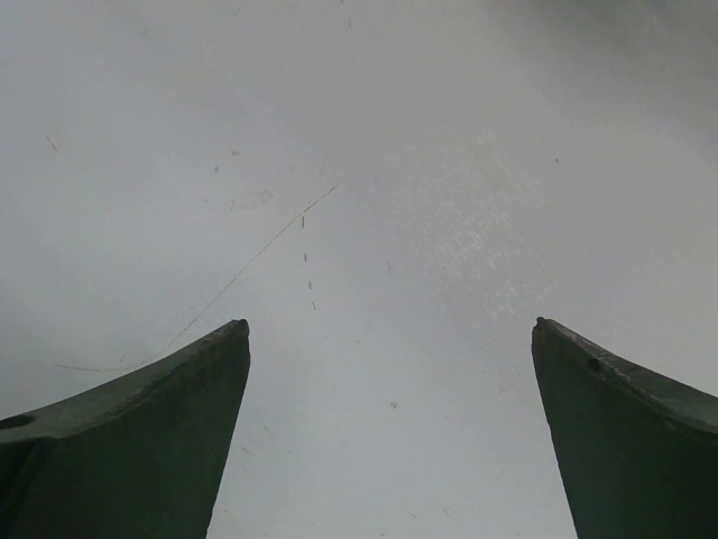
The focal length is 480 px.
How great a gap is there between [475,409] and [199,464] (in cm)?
20.2

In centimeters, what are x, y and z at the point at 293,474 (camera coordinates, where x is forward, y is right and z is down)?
(26.4, -3.5, 11.1)

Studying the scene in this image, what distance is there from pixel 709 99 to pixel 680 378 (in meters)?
0.20

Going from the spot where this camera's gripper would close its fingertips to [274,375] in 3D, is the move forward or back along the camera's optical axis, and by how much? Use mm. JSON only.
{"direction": "forward", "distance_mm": 115}

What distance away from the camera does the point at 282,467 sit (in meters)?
0.26

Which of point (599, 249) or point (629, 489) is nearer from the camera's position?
point (629, 489)

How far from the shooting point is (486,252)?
285 mm

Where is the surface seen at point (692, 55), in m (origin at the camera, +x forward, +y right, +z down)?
(0.314, 0.231, -0.148)

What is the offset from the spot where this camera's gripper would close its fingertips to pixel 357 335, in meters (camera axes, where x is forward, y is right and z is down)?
(0.123, -0.011, 0.017)

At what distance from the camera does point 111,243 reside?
25.2cm

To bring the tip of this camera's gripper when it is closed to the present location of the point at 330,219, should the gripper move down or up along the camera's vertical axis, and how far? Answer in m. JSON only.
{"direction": "up", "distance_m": 0.047}

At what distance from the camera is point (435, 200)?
281 millimetres

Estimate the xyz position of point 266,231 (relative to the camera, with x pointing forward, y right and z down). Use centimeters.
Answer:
(26.5, -4.9, -2.0)

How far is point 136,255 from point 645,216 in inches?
12.13

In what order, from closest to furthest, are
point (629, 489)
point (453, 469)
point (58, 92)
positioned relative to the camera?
point (629, 489)
point (58, 92)
point (453, 469)

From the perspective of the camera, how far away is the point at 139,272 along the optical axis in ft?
0.83

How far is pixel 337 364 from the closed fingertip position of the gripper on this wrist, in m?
0.13

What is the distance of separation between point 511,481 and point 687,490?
241 mm

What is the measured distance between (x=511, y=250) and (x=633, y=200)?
0.10 meters

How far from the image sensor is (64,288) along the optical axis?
0.25 m

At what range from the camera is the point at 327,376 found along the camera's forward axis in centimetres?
26.8

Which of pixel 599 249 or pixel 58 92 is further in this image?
pixel 599 249

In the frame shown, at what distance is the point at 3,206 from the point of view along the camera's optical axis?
0.803ft

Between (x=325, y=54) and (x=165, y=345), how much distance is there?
17.9cm

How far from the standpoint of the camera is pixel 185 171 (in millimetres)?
259

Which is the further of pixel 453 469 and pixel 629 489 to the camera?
pixel 453 469

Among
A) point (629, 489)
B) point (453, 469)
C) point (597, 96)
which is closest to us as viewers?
point (629, 489)
